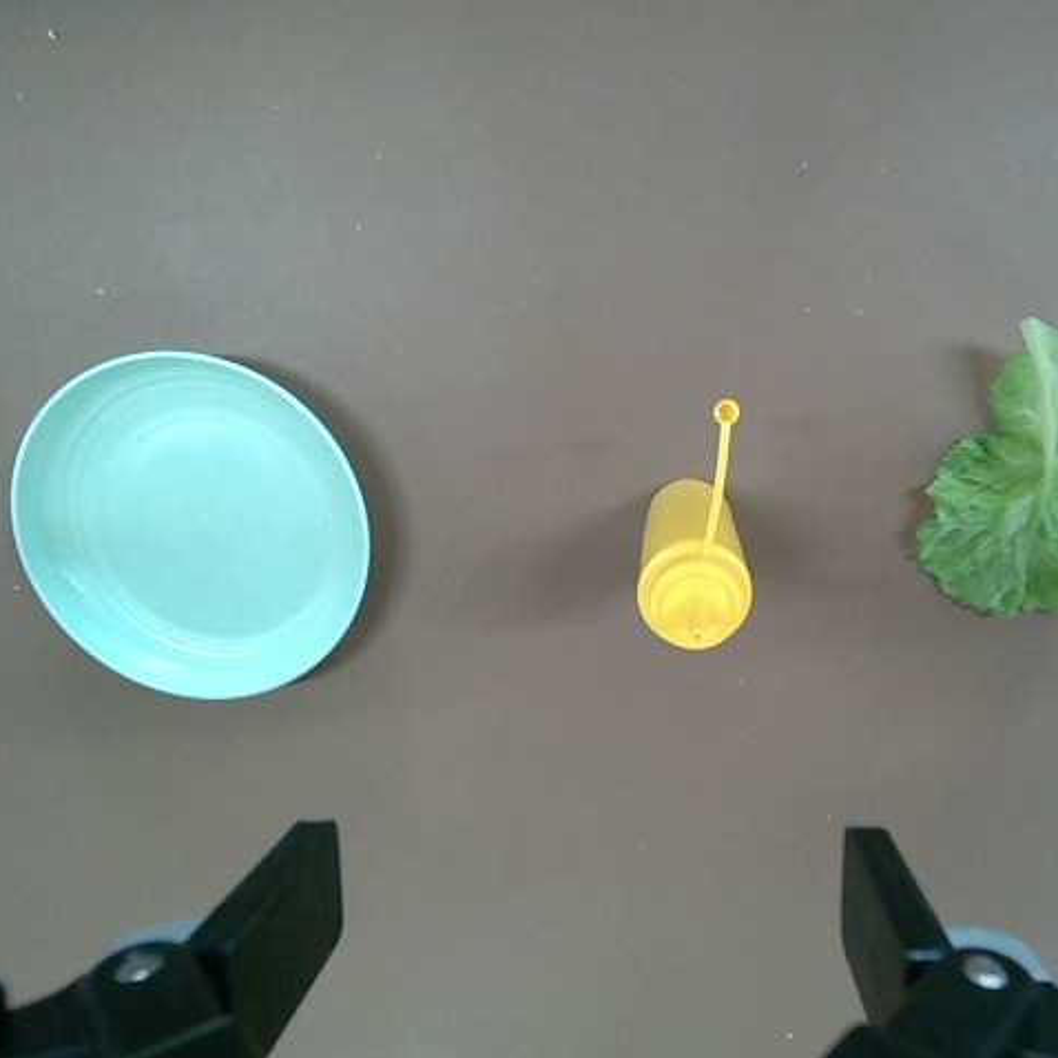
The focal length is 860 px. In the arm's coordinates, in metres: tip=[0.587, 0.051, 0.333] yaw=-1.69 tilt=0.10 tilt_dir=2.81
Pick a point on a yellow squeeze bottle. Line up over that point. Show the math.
Yellow squeeze bottle: pixel (691, 592)
Spot straight below the gripper: (637, 558)
Gap right in the image: about 0.023 m
Gap up in the image: about -0.003 m
Image right, in the arm's axes = (cos(yaw), sin(yaw)) = (cos(-1.69), sin(-1.69)) = (-0.119, -0.993)
Image up, in the arm's axes = (-sin(yaw), cos(yaw)) = (0.993, -0.119)
Move = gap right * image right + gap up * image up = 0.023 * (-0.119, -0.993) + (-0.003) * (0.993, -0.119) = (-0.006, -0.022) m
New position = tip + move = (0.587, 0.051) + (-0.006, -0.022) = (0.581, 0.029) m
Length of the move = sqrt((-0.006)^2 + (-0.022)^2) = 0.023 m
Lined up before moving (within 0.02 m)? 0.023 >= 0.02, so no
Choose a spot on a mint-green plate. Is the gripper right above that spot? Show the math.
Mint-green plate: pixel (191, 525)
Spot straight below the gripper: (637, 558)
Gap right in the image: about -0.261 m
Gap up in the image: about -0.005 m (measured in the arm's xy plane; from this camera angle, the point appears above the landing spot)
Image right, in the arm's axes = (cos(yaw), sin(yaw)) = (cos(-1.69), sin(-1.69)) = (-0.119, -0.993)
Image up, in the arm's axes = (-sin(yaw), cos(yaw)) = (0.993, -0.119)
Move = gap right * image right + gap up * image up = -0.261 * (-0.119, -0.993) + (-0.005) * (0.993, -0.119) = (0.026, 0.260) m
New position = tip + move = (0.587, 0.051) + (0.026, 0.260) = (0.613, 0.311) m
Length of the move = sqrt(0.026^2 + 0.260^2) = 0.261 m
Lined up (within 0.02 m)? 0.261 >= 0.02, so no
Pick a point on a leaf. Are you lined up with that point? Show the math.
Leaf: pixel (1028, 496)
Spot straight below the gripper: (637, 558)
Gap right in the image: about 0.209 m
Gap up in the image: about 0.012 m
Image right, in the arm's axes = (cos(yaw), sin(yaw)) = (cos(-1.69), sin(-1.69)) = (-0.119, -0.993)
Image up, in the arm's axes = (-sin(yaw), cos(yaw)) = (0.993, -0.119)
Move = gap right * image right + gap up * image up = 0.209 * (-0.119, -0.993) + 0.012 * (0.993, -0.119) = (-0.013, -0.209) m
New position = tip + move = (0.587, 0.051) + (-0.013, -0.209) = (0.574, -0.158) m
Length of the move = sqrt((-0.013)^2 + (-0.209)^2) = 0.209 m
Lined up (within 0.02 m)? 0.209 >= 0.02, so no
